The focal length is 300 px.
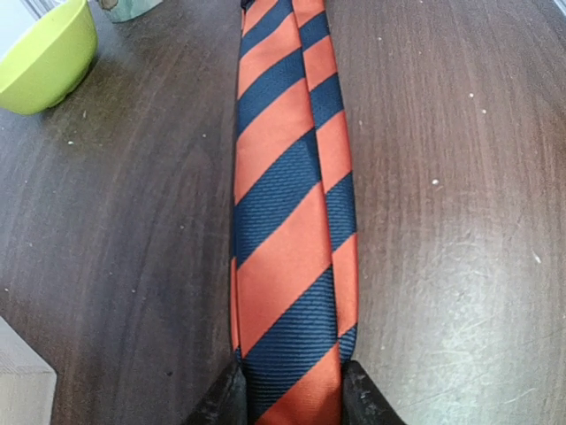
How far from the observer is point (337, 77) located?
0.438 feet

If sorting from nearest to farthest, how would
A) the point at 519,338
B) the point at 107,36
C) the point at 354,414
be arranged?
1. the point at 354,414
2. the point at 519,338
3. the point at 107,36

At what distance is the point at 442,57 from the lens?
139 mm

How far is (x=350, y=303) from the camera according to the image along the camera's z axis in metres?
0.097

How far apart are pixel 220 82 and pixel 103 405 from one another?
175 millimetres

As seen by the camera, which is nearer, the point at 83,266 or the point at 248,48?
the point at 83,266

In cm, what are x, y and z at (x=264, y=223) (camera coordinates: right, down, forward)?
(-0.9, 0.1, 10.3)

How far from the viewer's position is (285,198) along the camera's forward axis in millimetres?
105

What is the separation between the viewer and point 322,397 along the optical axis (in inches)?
3.19

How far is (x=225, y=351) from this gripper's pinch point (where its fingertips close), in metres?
0.028

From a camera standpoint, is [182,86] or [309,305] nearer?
[309,305]

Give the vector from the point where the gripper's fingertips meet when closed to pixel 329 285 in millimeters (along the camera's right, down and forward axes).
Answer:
(11, -32, 1)

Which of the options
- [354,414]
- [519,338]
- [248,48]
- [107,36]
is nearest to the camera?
[354,414]

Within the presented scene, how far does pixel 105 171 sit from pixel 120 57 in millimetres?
111

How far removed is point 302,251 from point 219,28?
6.65 inches

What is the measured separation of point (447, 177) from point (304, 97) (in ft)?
0.232

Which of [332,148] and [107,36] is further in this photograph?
[107,36]

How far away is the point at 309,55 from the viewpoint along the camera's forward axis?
135 mm

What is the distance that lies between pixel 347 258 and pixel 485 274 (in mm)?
58

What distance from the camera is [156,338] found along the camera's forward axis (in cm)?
10.8

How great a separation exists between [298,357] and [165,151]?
0.374ft

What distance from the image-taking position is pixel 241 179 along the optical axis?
4.46 inches

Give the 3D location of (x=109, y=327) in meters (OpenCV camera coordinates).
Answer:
(-0.082, 0.048, 0.112)

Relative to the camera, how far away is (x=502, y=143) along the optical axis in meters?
0.116

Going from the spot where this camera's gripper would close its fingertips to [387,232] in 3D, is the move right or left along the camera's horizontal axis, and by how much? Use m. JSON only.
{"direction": "right", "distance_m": 0.036}

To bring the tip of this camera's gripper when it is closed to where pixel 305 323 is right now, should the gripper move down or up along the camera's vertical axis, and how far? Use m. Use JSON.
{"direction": "up", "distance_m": 0.021}

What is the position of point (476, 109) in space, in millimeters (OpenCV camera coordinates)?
(95, -57, 124)
